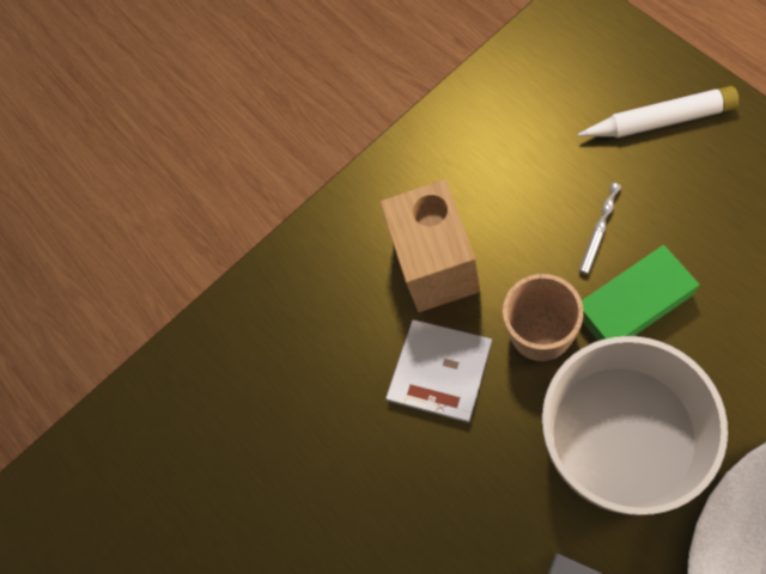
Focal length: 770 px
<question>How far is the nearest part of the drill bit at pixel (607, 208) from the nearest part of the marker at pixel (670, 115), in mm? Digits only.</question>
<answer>36</answer>
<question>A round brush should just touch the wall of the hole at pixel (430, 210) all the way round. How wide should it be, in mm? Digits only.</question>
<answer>23</answer>
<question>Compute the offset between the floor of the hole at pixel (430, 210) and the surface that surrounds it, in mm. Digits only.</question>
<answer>14</answer>
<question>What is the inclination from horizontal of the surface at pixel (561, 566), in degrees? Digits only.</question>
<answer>1</answer>
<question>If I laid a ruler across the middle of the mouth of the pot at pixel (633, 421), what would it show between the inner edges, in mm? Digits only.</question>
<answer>96</answer>
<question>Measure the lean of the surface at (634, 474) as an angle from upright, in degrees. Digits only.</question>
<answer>90</answer>
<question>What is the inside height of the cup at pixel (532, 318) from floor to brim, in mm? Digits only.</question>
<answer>43</answer>
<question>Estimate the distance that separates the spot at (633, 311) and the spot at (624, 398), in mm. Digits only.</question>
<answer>57</answer>
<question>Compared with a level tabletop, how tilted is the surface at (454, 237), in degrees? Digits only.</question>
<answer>0</answer>
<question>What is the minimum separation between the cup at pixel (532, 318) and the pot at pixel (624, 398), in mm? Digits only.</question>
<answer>11</answer>
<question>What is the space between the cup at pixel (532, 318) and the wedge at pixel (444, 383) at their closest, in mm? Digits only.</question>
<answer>13</answer>
